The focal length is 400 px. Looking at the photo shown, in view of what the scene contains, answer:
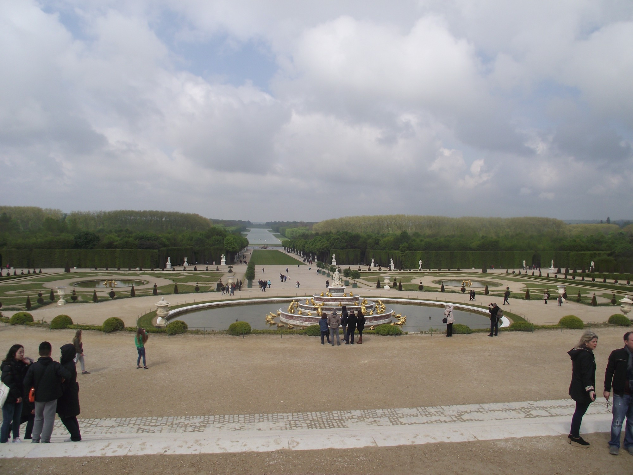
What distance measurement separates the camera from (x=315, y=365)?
40.9ft

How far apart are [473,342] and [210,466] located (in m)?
12.3

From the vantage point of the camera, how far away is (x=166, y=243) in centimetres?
7538

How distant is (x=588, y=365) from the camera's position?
6418 millimetres

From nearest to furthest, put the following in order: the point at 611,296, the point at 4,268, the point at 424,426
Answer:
the point at 424,426, the point at 611,296, the point at 4,268

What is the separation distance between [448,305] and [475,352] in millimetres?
3230

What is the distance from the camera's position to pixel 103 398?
31.8 ft

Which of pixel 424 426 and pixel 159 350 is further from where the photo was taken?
pixel 159 350

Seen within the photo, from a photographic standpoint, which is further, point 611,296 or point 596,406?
point 611,296

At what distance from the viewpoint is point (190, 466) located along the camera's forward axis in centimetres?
623

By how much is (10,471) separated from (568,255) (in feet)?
264

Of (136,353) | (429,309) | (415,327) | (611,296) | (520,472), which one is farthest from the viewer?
(611,296)

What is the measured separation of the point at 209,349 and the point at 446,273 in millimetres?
50728

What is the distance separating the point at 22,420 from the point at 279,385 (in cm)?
565

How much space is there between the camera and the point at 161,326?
20719 millimetres

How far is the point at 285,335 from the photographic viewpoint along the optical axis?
17188 millimetres

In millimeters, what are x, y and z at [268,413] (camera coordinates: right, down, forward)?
(-1063, 3891, 8797)

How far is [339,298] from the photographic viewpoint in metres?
24.3

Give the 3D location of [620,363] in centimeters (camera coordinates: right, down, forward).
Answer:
(478, 198, 624)

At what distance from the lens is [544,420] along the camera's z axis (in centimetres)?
828

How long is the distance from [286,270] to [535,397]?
50.4 meters

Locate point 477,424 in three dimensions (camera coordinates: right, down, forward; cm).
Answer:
(320, 370, 786)

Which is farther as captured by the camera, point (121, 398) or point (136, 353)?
point (136, 353)
